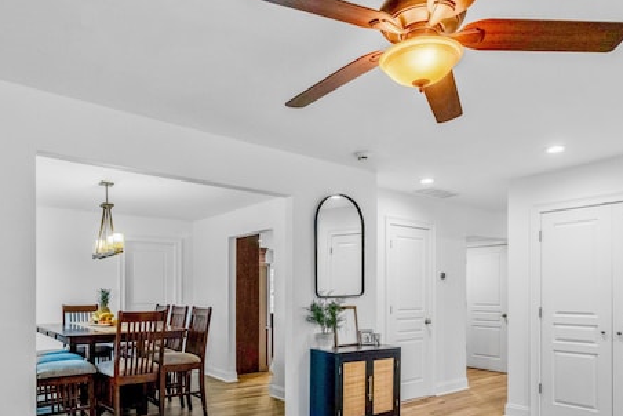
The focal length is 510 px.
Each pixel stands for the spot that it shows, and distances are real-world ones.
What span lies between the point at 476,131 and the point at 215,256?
4.74 metres

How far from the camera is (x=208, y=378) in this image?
282 inches

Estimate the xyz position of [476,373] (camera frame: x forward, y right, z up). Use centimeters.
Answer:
(745, 239, -240)

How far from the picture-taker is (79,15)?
210cm

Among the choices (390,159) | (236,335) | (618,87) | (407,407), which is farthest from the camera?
(236,335)

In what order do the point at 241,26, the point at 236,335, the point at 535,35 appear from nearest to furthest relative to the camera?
1. the point at 535,35
2. the point at 241,26
3. the point at 236,335

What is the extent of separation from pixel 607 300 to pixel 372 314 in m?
1.98

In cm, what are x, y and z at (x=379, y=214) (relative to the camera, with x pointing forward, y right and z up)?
(571, 76, -7)

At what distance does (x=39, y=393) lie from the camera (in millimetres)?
4658

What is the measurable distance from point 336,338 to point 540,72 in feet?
8.64

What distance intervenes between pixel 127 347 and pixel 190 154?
197 cm

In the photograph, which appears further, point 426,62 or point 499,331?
point 499,331

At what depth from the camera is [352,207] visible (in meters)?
4.64

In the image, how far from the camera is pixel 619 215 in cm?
434

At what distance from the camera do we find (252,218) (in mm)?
6636

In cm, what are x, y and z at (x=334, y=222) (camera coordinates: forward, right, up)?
(448, 20, -13)

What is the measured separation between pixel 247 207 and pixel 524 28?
545cm

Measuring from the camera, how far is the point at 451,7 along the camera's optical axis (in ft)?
4.74

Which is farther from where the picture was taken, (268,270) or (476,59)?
(268,270)

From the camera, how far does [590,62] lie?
2517 mm

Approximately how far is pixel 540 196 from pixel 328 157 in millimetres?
2158

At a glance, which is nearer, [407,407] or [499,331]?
[407,407]

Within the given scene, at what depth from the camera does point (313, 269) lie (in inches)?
170
